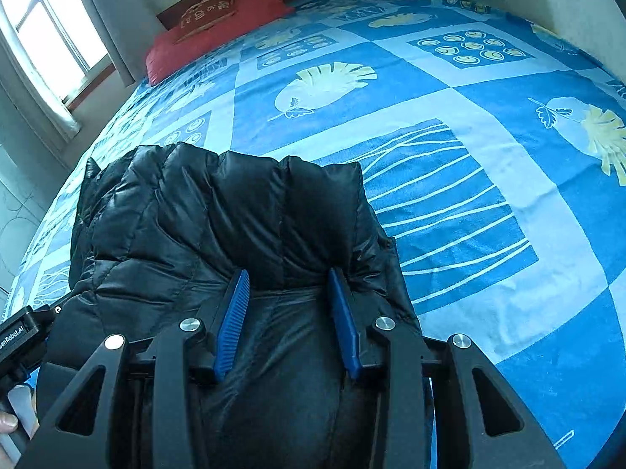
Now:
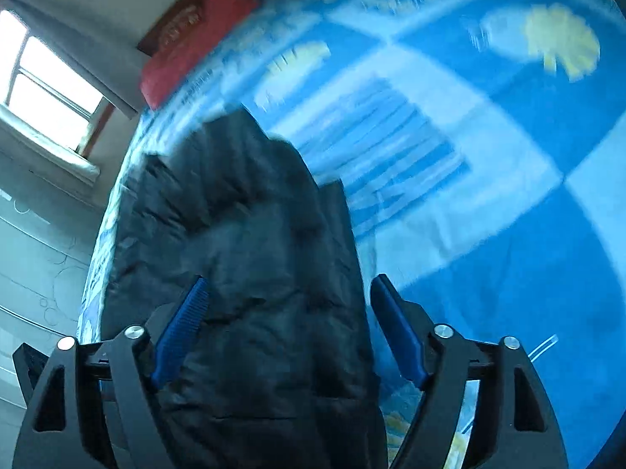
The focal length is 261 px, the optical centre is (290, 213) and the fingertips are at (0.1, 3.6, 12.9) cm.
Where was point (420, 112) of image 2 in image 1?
[487, 176]
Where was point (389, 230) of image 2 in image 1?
[443, 309]
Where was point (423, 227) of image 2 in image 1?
[481, 315]
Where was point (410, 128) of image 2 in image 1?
[475, 191]
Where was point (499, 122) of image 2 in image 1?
[565, 215]
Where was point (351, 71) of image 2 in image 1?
[403, 105]
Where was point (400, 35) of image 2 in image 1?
[462, 85]
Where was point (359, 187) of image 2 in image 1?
[410, 247]
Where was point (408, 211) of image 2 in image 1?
[465, 292]
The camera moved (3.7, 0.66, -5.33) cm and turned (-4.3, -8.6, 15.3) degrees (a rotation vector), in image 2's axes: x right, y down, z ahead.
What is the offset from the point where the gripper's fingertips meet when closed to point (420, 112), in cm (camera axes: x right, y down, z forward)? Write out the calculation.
Same point in image 1: (487, 176)
Lens distortion: too large to triangulate
Depth ≈ 15.9 cm
Right of the camera ≈ 9.3 cm
Down from the camera ≈ -7.2 cm
From the fingertips = (right, down, depth) − fingertips = (9.3, -7.2, 15.9) − (0.1, 3.6, 12.9) = (9.2, -10.8, 3.0) cm
Between the fingers? no
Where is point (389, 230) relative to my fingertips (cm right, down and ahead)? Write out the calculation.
Same point in image 1: (443, 309)
Lens distortion: too large to triangulate
Depth ≈ 14.3 cm
Right of the camera ≈ 5.7 cm
Down from the camera ≈ 1.0 cm
From the fingertips = (right, down, depth) − fingertips = (5.7, 1.0, 14.3) − (0.1, 3.6, 12.9) = (5.6, -2.6, 1.4) cm
Between the fingers? no
